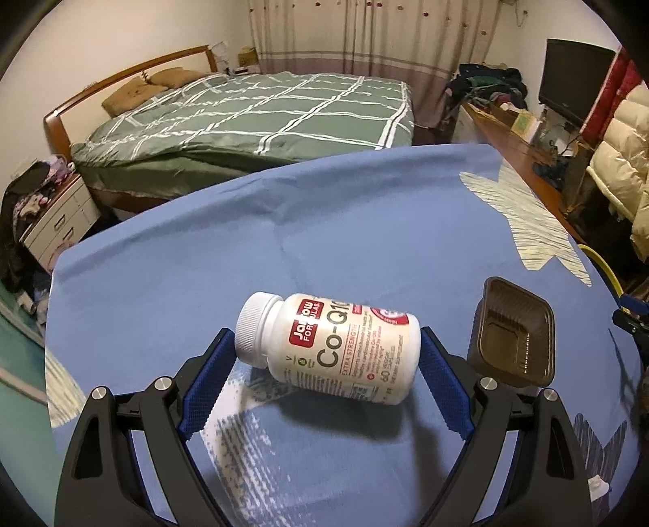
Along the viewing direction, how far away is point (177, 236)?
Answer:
6.7 inches
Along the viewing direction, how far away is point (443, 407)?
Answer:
2.9 inches
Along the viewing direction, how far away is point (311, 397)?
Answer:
4.7 inches
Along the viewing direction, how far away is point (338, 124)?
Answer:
30.0 inches
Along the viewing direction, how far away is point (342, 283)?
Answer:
6.5 inches
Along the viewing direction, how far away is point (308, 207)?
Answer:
7.8 inches
